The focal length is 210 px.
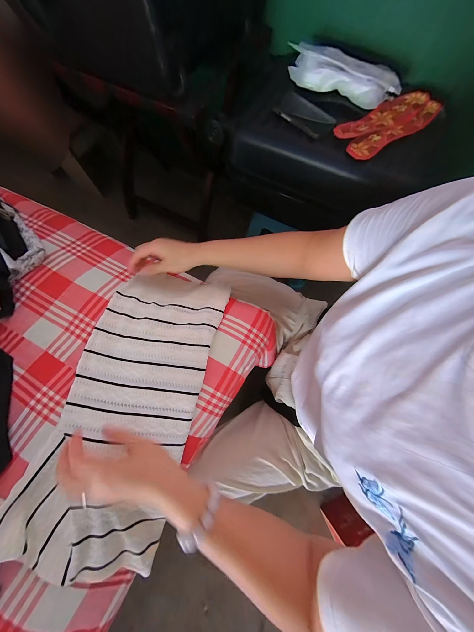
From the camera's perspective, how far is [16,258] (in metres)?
0.423

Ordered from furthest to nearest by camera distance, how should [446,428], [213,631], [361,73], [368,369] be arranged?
[213,631] → [361,73] → [368,369] → [446,428]

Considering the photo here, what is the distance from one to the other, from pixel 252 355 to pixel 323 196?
0.439 metres

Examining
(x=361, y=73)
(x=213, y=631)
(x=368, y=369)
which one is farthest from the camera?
(x=213, y=631)

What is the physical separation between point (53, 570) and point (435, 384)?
511mm

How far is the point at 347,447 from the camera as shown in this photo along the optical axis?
0.244 metres

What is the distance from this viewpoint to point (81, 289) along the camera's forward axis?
422 mm

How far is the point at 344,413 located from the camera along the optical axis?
0.262 m

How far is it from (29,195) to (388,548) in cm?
233.1

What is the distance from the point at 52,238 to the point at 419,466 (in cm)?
74.1

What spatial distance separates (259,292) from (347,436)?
35.2 centimetres

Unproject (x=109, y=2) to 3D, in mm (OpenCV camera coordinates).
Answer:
(-233, -572, 375)

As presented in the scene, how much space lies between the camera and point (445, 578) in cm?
14.8

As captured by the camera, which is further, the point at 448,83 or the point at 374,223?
the point at 448,83

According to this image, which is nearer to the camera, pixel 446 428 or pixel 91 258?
pixel 446 428

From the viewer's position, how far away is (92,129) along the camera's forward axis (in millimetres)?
873

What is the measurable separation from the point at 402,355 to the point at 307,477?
1.266 ft

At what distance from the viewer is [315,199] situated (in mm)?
533

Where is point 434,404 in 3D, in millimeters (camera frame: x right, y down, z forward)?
(165, 74, 172)

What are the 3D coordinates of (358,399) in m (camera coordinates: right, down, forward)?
(0.146, 0.101, 0.247)

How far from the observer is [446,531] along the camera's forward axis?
153 millimetres

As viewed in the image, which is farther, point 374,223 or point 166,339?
point 166,339

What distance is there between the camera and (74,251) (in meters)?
0.474
